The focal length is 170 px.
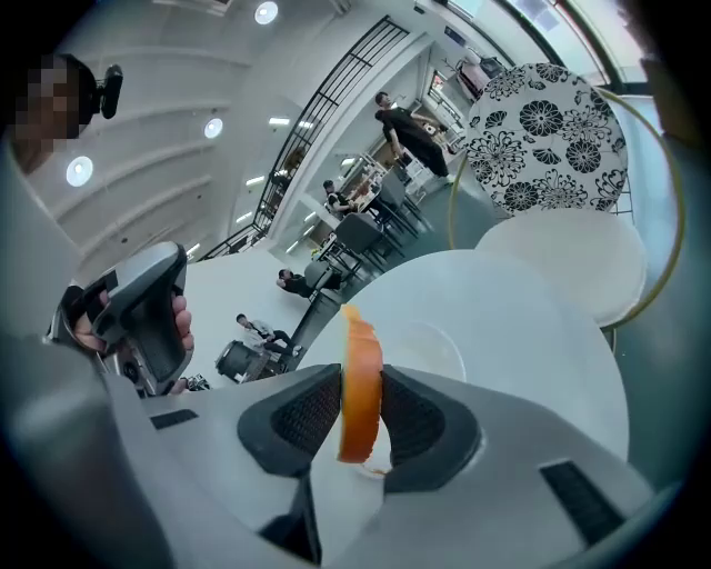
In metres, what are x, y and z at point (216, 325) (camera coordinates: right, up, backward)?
(-2.472, -0.734, -2.389)

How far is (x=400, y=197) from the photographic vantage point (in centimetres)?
194.7

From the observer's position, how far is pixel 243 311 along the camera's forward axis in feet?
9.491

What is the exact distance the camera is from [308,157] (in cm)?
368.8

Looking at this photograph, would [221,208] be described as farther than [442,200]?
Yes

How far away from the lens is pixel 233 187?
17.294ft

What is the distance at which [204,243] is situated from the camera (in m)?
6.121

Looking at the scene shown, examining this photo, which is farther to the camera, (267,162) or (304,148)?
(267,162)

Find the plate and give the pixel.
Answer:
[437,347]

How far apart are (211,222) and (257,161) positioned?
3227 millimetres

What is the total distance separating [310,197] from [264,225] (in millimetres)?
2518

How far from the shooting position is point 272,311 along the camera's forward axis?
3.333 metres

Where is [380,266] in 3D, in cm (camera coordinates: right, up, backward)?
(33.0, 24.0, -231.6)

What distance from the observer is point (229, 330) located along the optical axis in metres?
2.508

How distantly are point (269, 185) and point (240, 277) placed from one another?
3468mm

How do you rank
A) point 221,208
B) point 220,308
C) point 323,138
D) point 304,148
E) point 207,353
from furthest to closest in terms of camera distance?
point 221,208 > point 304,148 > point 323,138 > point 220,308 > point 207,353

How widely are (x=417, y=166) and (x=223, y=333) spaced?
7571 millimetres

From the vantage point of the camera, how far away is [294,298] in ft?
12.728
